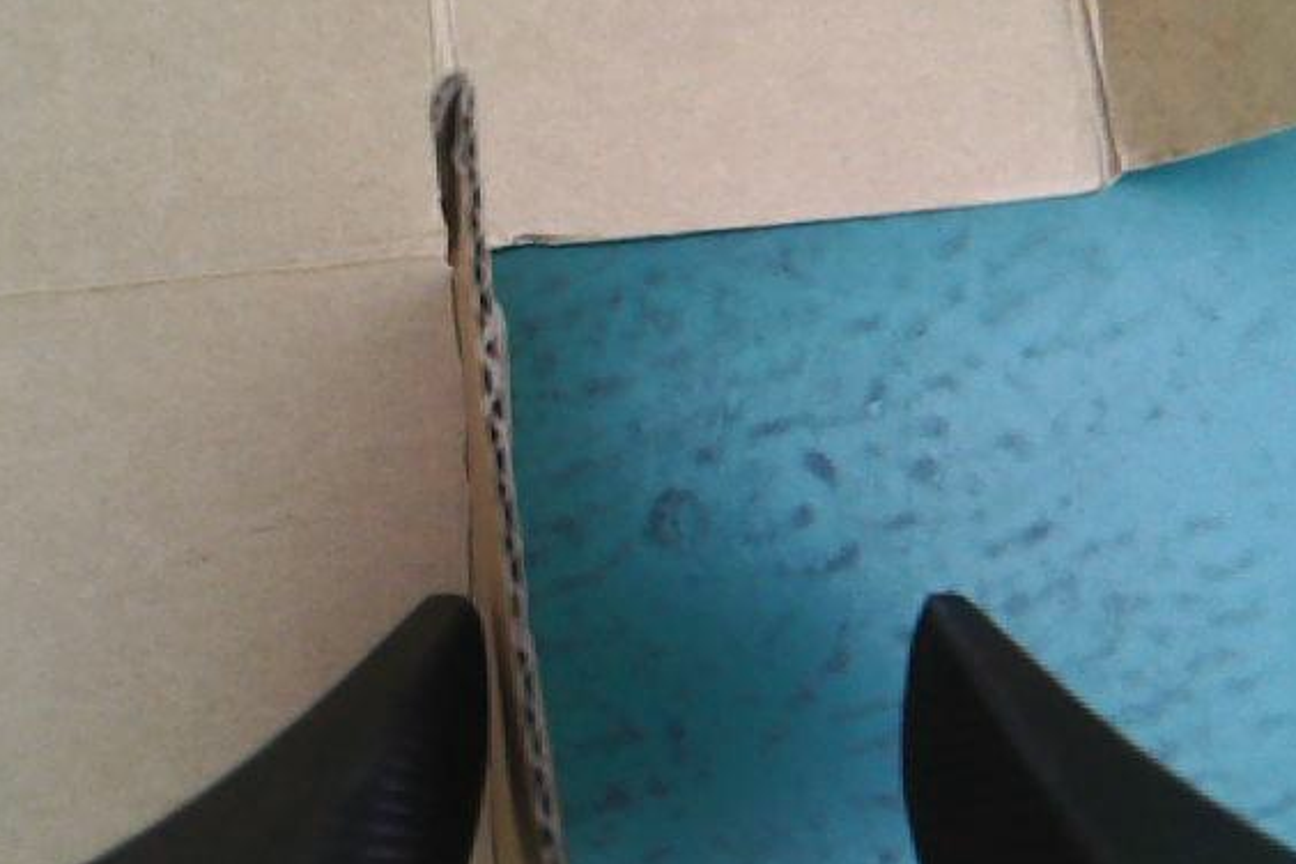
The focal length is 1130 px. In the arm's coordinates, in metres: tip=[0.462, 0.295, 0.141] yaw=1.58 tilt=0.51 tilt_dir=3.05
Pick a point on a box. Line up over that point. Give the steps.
Box: pixel (228, 345)
Spot straight below the gripper: (664, 635)
Offset right in the image ≈ -0.071 m
Offset up in the image ≈ 0.044 m
Image right, in the arm's axes = (cos(yaw), sin(yaw)) = (cos(1.58), sin(1.58)) = (-0.009, 1.000)
Image up, in the arm's axes = (-sin(yaw), cos(yaw)) = (-1.000, -0.009)
Move = offset right × image right + offset up × image up = -0.071 × (-0.009, 1.000) + 0.044 × (-1.000, -0.009) = (-0.043, -0.071) m
Target = tip + move = (0.462, 0.295) + (-0.043, -0.071) = (0.419, 0.224) m
Length of the move = √((-0.043)² + (-0.071)²) = 0.083 m
Lined up before moving (within 0.02 m)? 0.083 ≥ 0.02, so no
